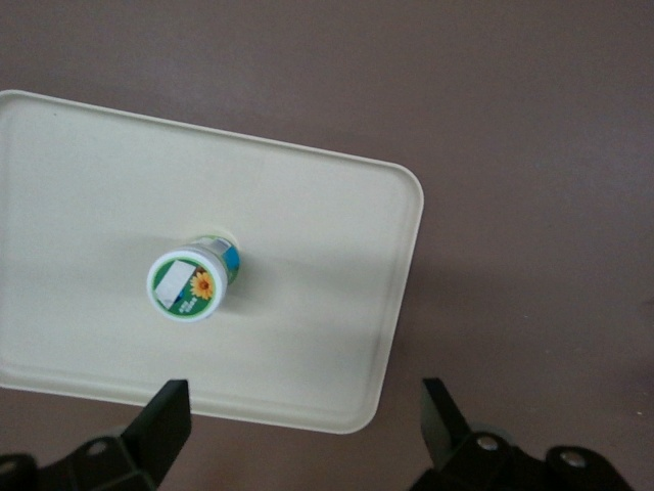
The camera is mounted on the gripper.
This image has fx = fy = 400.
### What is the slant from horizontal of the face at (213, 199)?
0 degrees.

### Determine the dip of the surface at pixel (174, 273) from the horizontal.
1 degree.

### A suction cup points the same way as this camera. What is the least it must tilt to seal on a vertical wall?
80 degrees.

